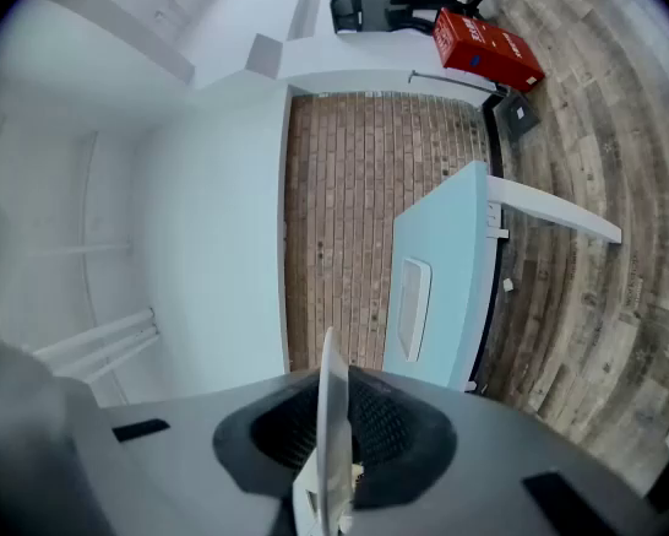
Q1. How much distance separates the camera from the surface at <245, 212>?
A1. Around 1052 mm.

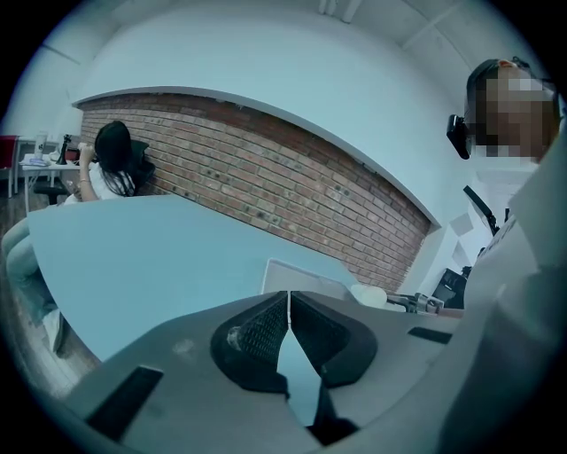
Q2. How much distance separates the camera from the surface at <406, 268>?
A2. Around 1033 mm.

